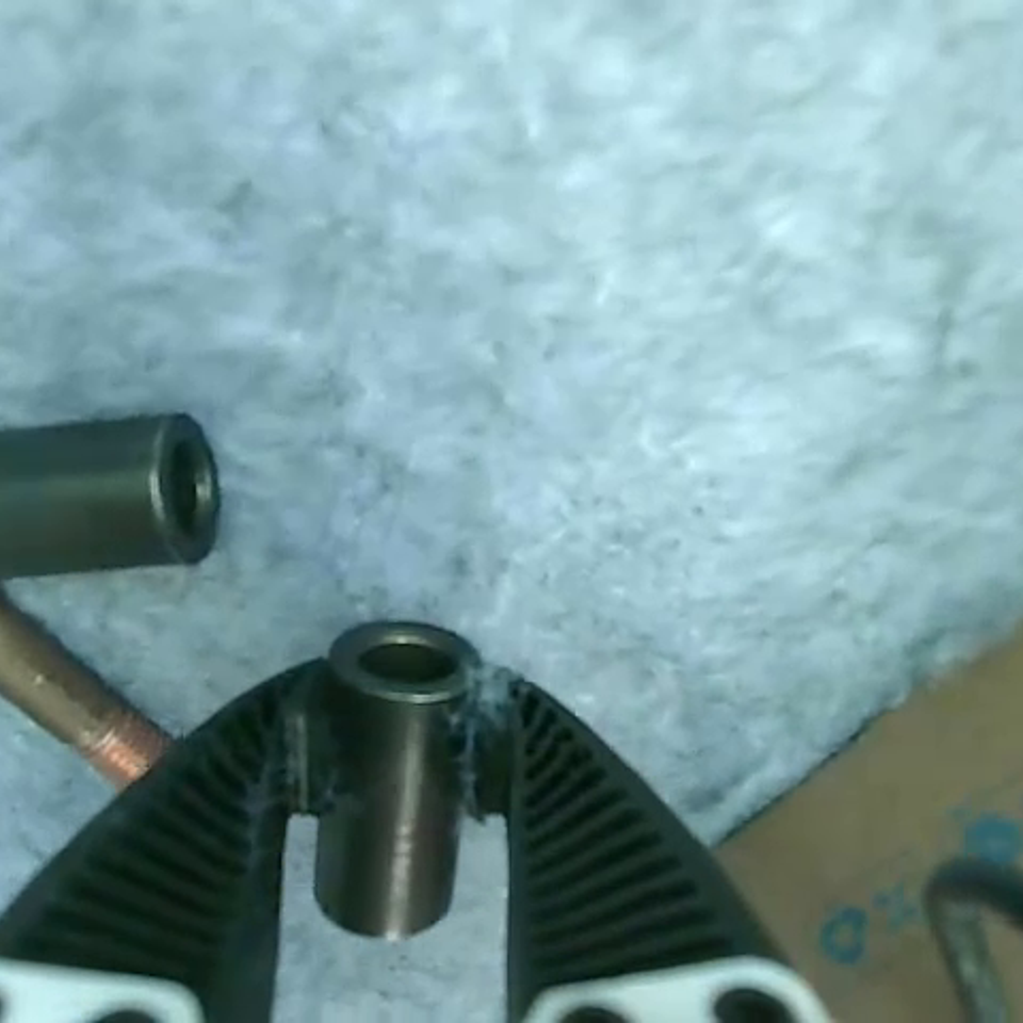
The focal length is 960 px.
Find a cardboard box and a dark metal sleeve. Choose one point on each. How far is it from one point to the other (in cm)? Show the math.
Cardboard box: at (987, 766), depth ≈ 11.6 cm
Dark metal sleeve: at (120, 491), depth ≈ 10.5 cm
Gap in the image plane ≈ 10.6 cm
Depth gap = 11.6 - 10.5 = 1.1 cm
Straight-line distance = √(gap in the image plane² + depth gap²) = √(10.6² + 1.1²) = 10.7 cm
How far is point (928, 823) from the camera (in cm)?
12.0
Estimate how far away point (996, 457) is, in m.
0.11
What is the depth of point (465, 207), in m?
0.10
